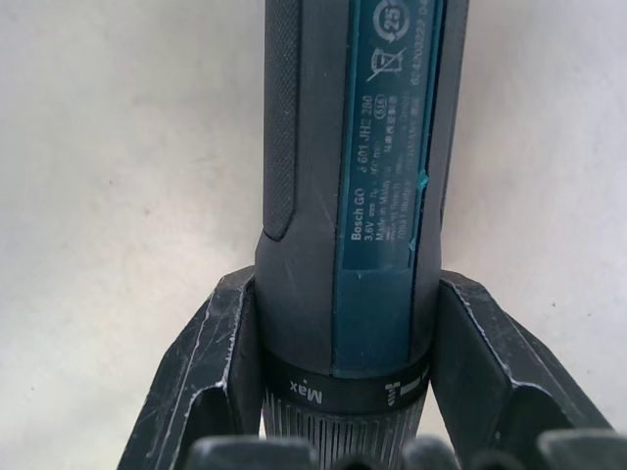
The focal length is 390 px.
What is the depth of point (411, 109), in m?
0.061
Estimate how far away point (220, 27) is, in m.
0.082
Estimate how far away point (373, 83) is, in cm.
5.9
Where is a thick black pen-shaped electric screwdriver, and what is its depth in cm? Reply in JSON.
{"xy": [362, 72], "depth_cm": 5.8}
